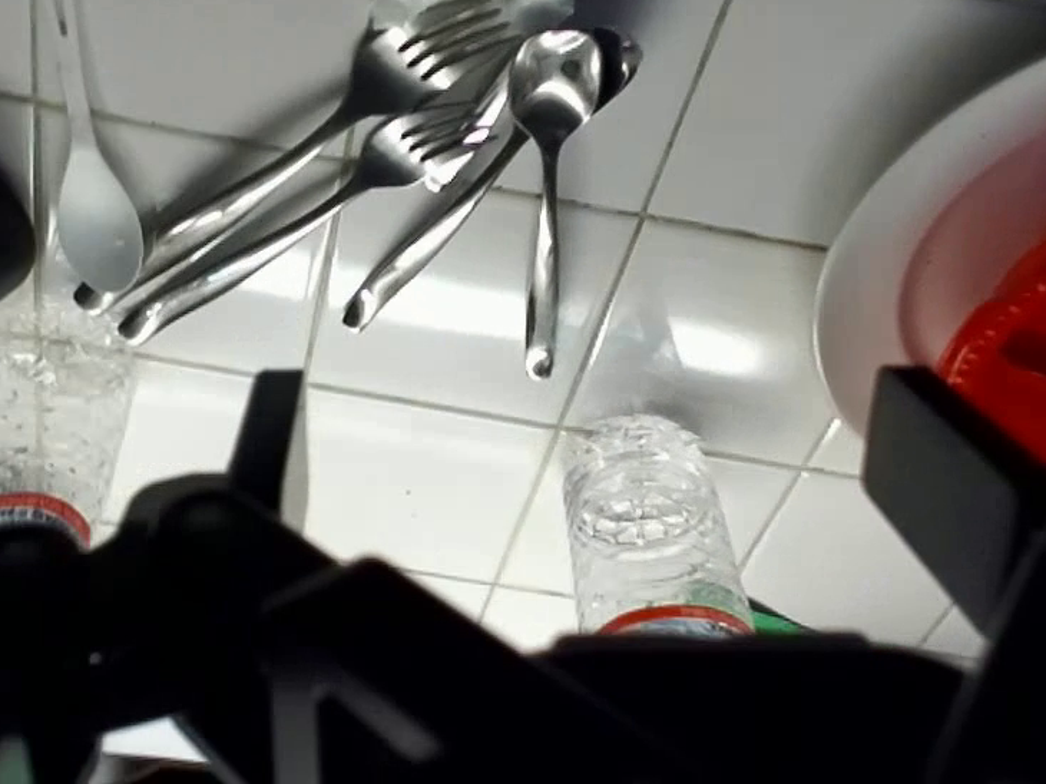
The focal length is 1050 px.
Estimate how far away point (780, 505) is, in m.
0.477
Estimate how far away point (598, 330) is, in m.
0.421
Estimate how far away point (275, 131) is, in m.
0.374
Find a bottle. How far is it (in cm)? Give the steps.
Position in the image: (646, 520)
Opposite edges: (568, 540), (723, 520)
Size in the image = √((723 − 568)² + (540 − 520)²) = 156 px
Actual size ≈ 6.0 cm
Distance from the camera = focal length × actual size / size in the image = 1050 × 6.0 / 156 = 40.4 cm
